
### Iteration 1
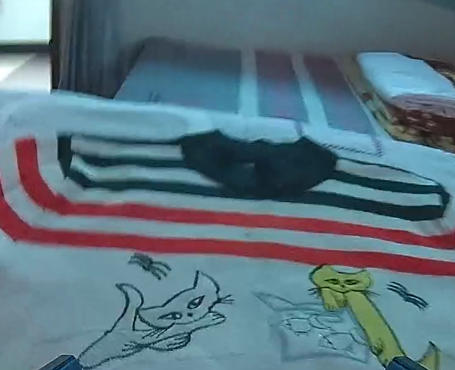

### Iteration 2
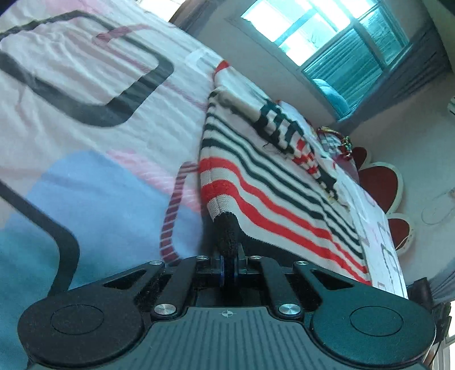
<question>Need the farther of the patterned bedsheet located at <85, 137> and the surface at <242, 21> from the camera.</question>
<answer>surface at <242, 21></answer>
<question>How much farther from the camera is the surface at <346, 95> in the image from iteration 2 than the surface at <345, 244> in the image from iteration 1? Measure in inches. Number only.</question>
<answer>92.0</answer>
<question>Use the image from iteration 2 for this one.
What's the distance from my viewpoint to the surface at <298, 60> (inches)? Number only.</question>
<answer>67.2</answer>
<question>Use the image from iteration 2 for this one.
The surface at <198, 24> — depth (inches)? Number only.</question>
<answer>51.3</answer>
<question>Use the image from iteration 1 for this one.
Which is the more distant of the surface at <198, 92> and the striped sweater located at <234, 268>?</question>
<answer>surface at <198, 92></answer>
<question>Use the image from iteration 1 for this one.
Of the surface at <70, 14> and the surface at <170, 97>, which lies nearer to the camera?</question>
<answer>surface at <170, 97></answer>
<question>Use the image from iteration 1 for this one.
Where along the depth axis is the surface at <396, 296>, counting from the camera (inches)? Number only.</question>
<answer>11.4</answer>
